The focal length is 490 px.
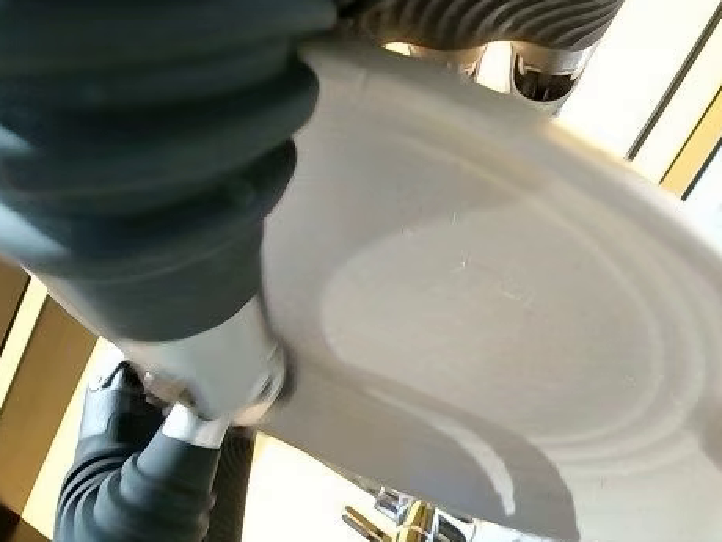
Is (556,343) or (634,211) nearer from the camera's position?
(634,211)

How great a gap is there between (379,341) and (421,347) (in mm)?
13

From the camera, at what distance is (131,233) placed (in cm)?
6.3

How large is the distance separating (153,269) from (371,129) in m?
0.038

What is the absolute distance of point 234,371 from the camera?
125 millimetres

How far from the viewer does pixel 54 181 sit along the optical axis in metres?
0.054

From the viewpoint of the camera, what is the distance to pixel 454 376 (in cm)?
13.9

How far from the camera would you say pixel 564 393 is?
11.7 cm

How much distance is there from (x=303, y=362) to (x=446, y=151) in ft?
0.352

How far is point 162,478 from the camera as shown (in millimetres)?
153

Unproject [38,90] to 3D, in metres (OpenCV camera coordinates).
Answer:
(-0.030, -0.017, 0.049)

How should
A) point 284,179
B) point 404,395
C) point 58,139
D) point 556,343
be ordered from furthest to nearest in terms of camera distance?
1. point 404,395
2. point 556,343
3. point 284,179
4. point 58,139

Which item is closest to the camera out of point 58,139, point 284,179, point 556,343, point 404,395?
point 58,139

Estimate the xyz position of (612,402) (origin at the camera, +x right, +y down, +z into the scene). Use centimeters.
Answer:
(5.9, 3.1, 11.2)

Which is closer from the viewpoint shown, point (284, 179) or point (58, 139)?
point (58, 139)

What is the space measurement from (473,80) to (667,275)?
0.150 feet

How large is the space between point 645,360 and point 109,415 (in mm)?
182

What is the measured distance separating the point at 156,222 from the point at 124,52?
20 mm

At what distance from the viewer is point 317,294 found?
139 millimetres

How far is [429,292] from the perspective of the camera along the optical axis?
0.382 feet

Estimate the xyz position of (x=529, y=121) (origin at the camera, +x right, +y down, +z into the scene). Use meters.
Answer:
(0.024, -0.021, 0.071)

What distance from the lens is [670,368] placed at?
96mm

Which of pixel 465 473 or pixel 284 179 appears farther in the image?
pixel 465 473
